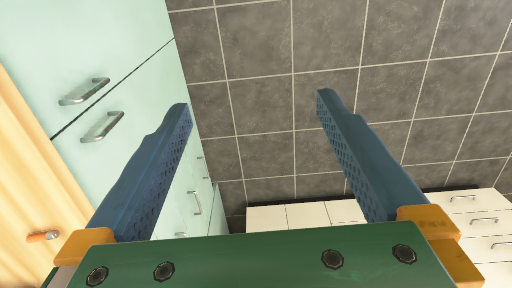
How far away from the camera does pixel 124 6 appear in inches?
24.82

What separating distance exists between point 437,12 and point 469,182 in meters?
1.078

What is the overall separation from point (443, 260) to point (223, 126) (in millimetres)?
1283

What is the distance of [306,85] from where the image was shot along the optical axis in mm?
1210

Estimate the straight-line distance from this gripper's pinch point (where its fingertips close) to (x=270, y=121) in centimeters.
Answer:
115.1

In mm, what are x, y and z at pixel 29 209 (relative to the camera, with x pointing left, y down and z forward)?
(343, 99, 392)

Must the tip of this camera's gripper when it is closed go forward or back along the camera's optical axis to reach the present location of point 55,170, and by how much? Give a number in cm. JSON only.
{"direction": "forward", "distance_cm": 19.4}

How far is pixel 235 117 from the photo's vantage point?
1.296 metres

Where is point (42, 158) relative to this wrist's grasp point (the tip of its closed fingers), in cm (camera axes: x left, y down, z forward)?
(28.1, 4.3, 17.6)

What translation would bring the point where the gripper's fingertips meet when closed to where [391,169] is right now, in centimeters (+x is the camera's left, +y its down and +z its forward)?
(-5.0, 3.2, -7.5)

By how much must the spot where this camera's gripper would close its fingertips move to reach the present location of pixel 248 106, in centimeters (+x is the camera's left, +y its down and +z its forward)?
(3.5, -16.0, 109.8)

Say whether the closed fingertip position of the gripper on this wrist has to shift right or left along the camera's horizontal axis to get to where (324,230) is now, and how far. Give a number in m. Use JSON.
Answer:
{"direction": "right", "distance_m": 0.018}

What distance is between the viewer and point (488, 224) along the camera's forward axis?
1260 millimetres

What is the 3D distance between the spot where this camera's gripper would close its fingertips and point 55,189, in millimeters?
362

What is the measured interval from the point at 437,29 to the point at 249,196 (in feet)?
4.095

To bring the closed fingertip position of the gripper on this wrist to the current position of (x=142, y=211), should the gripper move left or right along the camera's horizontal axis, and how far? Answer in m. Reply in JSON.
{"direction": "left", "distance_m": 0.039}

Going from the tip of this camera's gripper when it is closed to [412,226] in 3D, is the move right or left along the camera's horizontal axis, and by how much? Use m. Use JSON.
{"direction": "right", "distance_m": 0.039}

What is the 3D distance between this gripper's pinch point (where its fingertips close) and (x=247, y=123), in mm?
1153

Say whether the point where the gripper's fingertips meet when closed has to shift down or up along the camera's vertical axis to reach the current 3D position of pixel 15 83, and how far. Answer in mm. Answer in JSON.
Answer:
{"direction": "up", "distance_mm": 55}

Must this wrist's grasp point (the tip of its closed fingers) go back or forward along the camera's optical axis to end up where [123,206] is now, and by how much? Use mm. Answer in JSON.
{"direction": "back", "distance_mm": 77}
